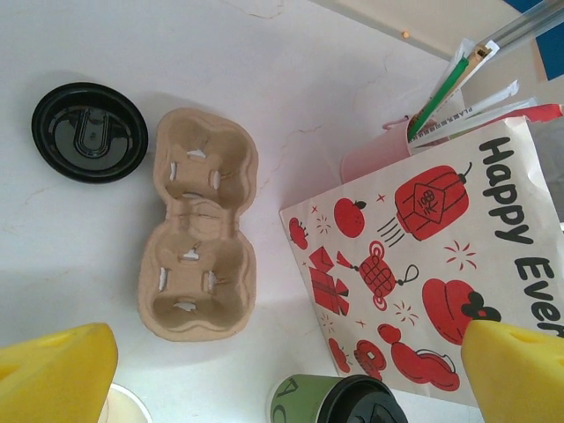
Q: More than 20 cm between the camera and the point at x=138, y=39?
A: yep
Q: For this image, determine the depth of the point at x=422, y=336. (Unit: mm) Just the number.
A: 282
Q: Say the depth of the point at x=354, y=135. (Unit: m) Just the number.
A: 0.522
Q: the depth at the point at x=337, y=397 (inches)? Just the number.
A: 10.7
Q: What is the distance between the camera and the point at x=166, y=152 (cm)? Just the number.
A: 31.5
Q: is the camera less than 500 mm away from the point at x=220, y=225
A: yep
